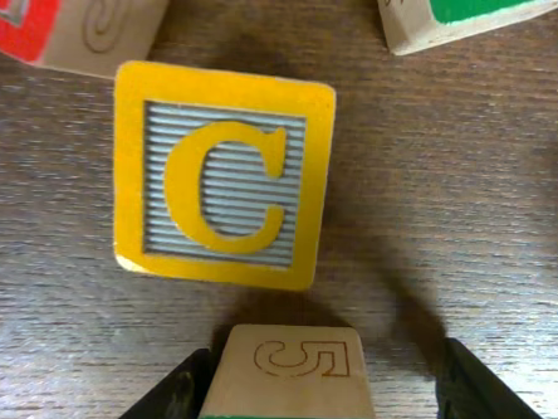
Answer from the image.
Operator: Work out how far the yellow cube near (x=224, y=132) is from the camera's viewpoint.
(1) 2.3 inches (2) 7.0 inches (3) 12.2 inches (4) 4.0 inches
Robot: (1)
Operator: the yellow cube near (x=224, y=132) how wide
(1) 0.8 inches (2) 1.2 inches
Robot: (2)
